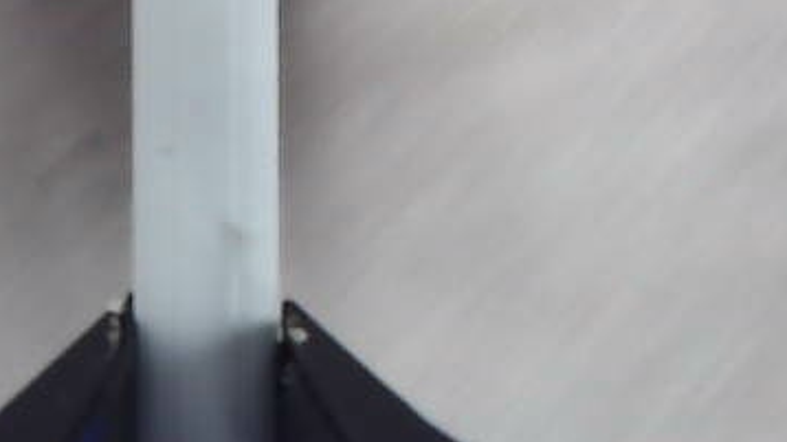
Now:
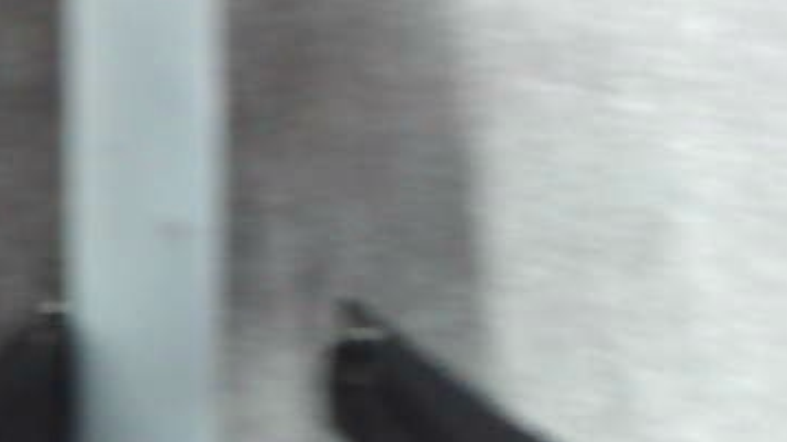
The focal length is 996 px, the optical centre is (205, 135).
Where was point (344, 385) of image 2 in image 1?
on the gripper
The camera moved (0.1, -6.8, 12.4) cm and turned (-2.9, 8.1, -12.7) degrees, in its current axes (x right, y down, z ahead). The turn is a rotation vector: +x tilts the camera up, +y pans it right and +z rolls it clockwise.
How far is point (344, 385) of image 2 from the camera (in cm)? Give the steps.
Same point in image 1: it moves with the camera, so can't triangulate
Depth ≈ 12.0 cm
